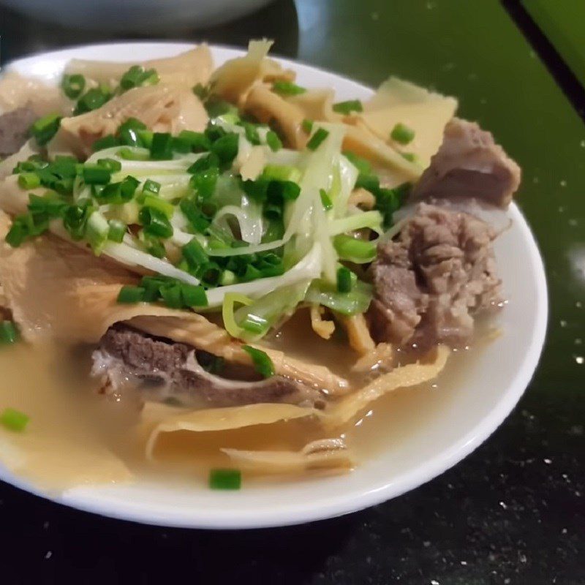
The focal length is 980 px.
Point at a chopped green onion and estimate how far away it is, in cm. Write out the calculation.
Pixel: (354, 248)
Opposite edges: (333, 242), (375, 255)
Span in pixels = √((375 − 333)² + (255 − 242)²) = 44 px
True span ≈ 1.4 cm
Distance = focal length × true span ÷ span in pixels = 980 × 1.4 ÷ 44 = 31.2 cm
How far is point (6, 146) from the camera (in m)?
0.332
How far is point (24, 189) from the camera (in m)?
0.295
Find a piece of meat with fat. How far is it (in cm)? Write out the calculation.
Pixel: (184, 374)
Opposite edges: (94, 355), (322, 405)
Span in pixels = √((322 − 94)² + (405 − 355)²) = 233 px
True span ≈ 6.7 cm
Distance = focal length × true span ÷ span in pixels = 980 × 6.7 ÷ 233 = 28.2 cm
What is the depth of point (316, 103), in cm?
35.9
